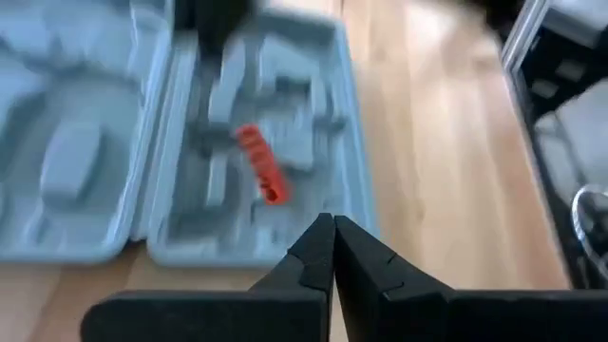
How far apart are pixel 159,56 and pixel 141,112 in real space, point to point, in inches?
1.8 in.
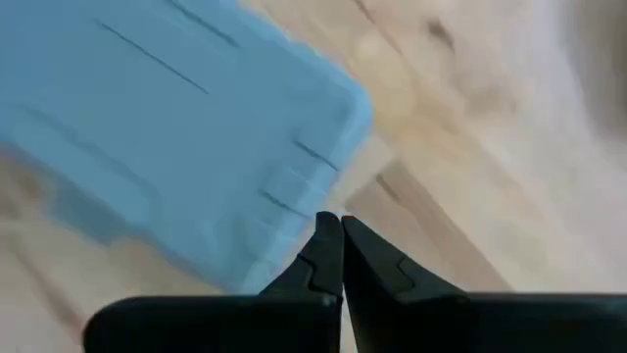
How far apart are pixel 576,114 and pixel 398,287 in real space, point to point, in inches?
7.9 in.
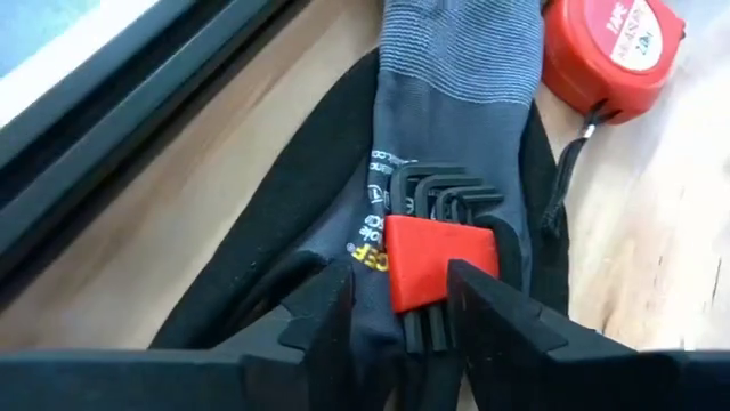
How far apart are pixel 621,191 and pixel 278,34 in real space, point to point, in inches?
6.0 in.
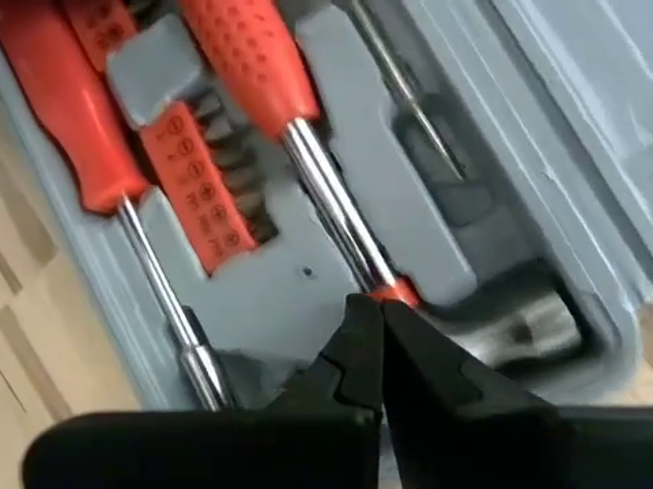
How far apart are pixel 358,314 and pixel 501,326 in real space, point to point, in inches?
1.5 in.
